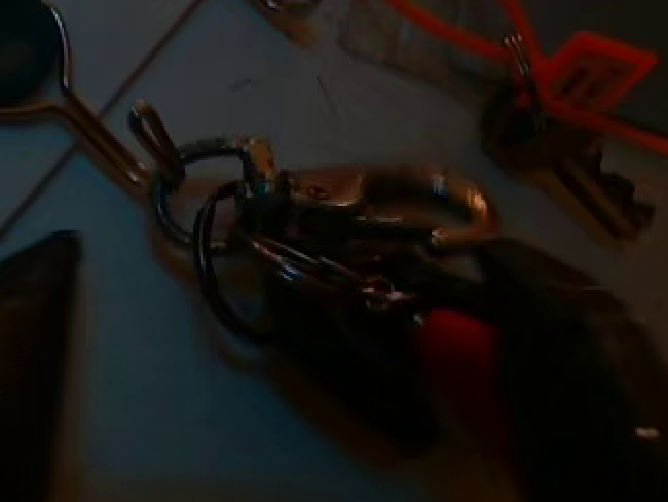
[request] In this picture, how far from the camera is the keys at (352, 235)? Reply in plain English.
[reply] From the lens, the keys at (352, 235) is about 124 mm away.
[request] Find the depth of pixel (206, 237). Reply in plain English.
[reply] The camera is separated from pixel (206, 237) by 129 mm.
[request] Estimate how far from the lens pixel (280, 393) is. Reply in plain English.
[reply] Seen from the camera, pixel (280, 393) lies at a depth of 136 mm.
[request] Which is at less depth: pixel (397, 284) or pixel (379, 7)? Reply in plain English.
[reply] Comparing how far pixel (397, 284) and pixel (379, 7) are from the camera, the nearer is pixel (397, 284).
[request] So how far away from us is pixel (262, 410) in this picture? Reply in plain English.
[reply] Pixel (262, 410) lies at roughly 134 mm from the camera.
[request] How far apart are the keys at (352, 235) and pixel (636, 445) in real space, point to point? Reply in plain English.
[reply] The keys at (352, 235) and pixel (636, 445) sit about 56 mm from each other.
